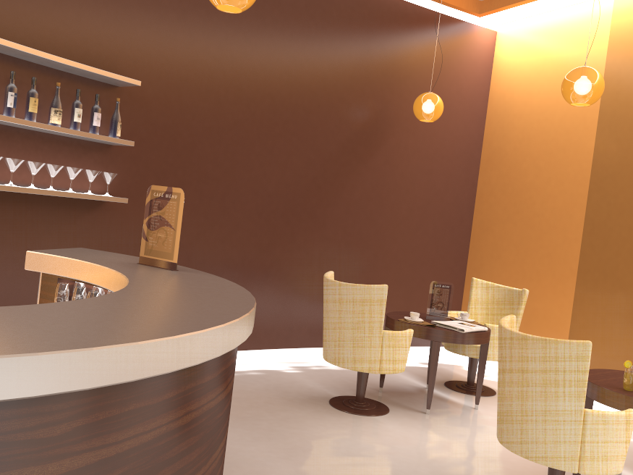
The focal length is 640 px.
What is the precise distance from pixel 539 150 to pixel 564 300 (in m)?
1.59

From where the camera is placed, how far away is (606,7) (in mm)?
6202

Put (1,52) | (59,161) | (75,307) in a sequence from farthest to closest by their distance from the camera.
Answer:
(59,161) → (1,52) → (75,307)

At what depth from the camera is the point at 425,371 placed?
655cm

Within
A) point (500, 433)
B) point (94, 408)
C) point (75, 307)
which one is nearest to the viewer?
point (94, 408)

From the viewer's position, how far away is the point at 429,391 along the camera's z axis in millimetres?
5076

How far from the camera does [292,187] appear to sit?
6200mm

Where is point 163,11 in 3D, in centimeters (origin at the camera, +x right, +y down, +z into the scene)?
(-122, -179, 505)

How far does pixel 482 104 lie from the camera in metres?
7.46

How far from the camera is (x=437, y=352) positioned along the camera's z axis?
16.6 ft

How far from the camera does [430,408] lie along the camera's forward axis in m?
5.08

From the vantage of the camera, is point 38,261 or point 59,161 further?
point 59,161

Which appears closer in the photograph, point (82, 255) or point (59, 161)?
point (82, 255)

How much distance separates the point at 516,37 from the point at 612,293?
10.1ft

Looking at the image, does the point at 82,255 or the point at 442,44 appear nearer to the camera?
the point at 82,255

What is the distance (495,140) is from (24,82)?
505 cm

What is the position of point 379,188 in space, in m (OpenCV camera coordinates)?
(0.67, -0.52, 6.83)

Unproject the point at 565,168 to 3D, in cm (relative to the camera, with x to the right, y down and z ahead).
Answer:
(249, -69, 646)

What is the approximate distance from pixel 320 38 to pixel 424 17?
1.40 m

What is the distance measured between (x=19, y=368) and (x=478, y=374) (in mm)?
4570

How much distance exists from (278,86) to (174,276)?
3.42 m

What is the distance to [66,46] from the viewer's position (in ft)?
14.6

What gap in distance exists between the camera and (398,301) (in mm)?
7111
